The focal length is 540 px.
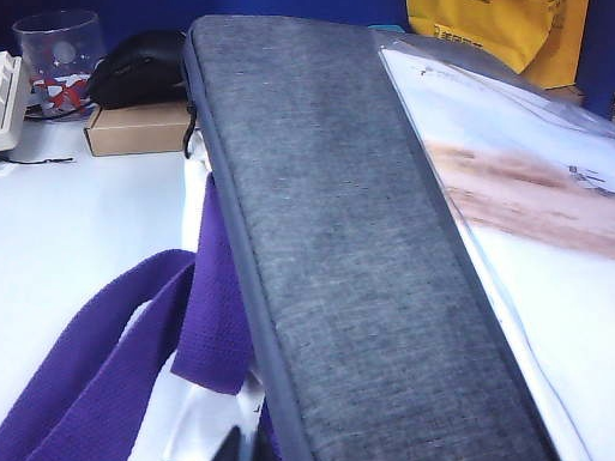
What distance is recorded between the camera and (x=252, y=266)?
20.5 centimetres

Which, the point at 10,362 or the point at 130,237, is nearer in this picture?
the point at 10,362

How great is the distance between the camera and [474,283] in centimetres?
19.8

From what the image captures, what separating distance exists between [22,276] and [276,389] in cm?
25.5

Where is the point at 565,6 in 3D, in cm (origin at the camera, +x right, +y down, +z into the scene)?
(19.5, -17.0, 41.7)

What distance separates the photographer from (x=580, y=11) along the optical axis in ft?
1.394

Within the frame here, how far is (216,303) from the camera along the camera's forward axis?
0.224m

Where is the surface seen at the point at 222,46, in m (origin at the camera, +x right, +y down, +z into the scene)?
(-0.054, -0.116, 0.342)

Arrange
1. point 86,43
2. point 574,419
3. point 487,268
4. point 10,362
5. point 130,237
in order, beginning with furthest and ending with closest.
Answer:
point 86,43 → point 130,237 → point 10,362 → point 487,268 → point 574,419

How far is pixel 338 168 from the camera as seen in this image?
0.253 meters

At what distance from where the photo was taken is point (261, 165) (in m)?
0.253

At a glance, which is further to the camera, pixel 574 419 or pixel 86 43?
pixel 86 43

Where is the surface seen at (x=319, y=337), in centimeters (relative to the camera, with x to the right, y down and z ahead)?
(0.4, 3.5, 17.9)

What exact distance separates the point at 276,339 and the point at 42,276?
9.29 inches

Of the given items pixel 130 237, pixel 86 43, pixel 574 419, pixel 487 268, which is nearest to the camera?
pixel 574 419

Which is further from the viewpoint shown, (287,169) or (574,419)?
(287,169)

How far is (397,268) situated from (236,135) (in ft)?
0.374

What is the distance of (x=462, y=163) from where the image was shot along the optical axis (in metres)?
0.253

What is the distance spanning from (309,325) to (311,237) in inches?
1.75

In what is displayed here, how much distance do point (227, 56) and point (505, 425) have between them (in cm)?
26.0

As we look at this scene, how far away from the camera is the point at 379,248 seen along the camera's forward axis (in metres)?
0.213

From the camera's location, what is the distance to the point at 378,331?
0.182 m

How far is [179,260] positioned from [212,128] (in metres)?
0.069
